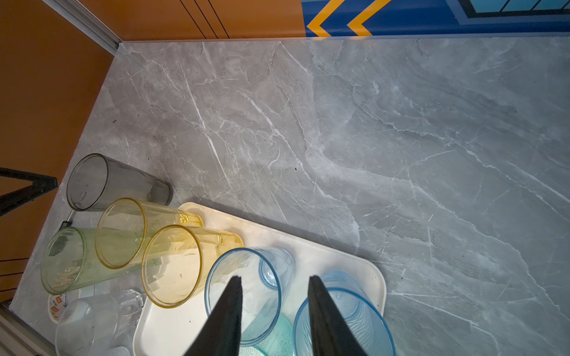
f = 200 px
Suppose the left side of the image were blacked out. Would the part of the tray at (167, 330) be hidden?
yes

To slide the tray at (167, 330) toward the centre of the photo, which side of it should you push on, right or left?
left

